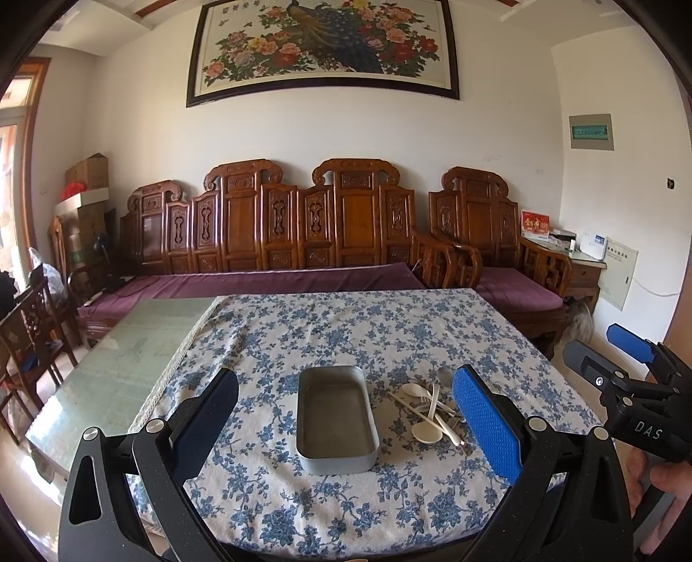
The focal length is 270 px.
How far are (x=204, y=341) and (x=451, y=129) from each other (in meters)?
1.780

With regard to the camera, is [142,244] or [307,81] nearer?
[307,81]

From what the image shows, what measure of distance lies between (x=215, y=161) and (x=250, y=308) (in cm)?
119.8

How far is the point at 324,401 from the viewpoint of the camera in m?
0.487

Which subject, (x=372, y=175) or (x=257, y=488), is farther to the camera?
(x=372, y=175)

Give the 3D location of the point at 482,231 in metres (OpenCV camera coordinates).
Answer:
(0.905, -0.413, 1.562)

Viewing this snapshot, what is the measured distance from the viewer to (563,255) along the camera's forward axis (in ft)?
3.686

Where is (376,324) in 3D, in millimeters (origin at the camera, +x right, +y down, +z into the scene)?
(87, 85, 759)

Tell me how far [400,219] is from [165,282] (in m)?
1.497

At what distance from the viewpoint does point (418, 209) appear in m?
1.590

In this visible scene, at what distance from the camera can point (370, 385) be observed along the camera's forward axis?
0.531 metres

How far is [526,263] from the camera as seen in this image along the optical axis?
1.491 meters

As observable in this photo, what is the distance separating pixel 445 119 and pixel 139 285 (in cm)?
224.8

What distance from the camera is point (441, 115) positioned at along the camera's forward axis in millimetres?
1358

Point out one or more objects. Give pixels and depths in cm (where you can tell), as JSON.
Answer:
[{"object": "bare glass tabletop", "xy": [116, 371]}, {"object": "framed peacock painting", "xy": [325, 47]}, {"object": "metal tray", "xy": [335, 458]}, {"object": "floral tablecloth", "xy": [346, 328], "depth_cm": 73.7}, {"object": "carved wooden bench", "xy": [277, 225], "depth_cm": 151.5}, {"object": "utensils", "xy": [432, 410], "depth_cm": 43.6}]

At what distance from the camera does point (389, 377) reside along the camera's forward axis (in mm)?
553

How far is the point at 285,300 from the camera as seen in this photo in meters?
0.901

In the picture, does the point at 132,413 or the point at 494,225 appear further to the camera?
the point at 494,225
